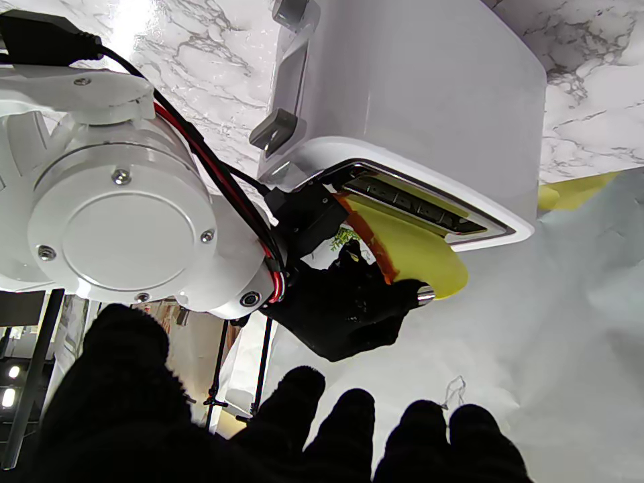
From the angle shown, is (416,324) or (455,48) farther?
(416,324)

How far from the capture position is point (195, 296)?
0.677 feet

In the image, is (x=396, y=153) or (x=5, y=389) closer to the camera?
(x=396, y=153)

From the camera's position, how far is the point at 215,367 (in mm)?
1612

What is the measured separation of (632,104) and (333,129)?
0.352 meters

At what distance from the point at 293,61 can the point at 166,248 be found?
7.22 inches

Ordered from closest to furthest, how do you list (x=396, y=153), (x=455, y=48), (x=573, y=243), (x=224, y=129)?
(x=396, y=153) < (x=455, y=48) < (x=224, y=129) < (x=573, y=243)

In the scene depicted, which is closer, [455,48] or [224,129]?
[455,48]

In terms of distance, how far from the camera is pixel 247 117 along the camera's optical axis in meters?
0.500

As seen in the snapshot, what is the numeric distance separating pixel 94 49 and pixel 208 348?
1.683 meters

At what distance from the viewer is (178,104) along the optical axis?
495 mm

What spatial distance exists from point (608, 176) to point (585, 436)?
1.724 ft

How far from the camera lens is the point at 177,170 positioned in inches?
6.16

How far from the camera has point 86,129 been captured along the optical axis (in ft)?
0.534

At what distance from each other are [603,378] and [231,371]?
4.089 feet

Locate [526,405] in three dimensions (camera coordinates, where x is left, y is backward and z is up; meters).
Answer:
(-0.422, -0.743, -0.339)

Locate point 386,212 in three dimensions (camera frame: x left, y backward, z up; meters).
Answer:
(-0.051, -0.296, 0.023)

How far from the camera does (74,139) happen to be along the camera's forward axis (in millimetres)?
159

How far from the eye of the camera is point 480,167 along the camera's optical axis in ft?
0.833

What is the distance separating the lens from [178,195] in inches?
6.12

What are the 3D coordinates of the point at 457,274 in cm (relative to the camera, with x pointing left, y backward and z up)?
(-11.4, -30.9, -2.8)

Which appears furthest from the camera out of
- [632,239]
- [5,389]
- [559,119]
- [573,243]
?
[5,389]

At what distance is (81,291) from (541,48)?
392 millimetres
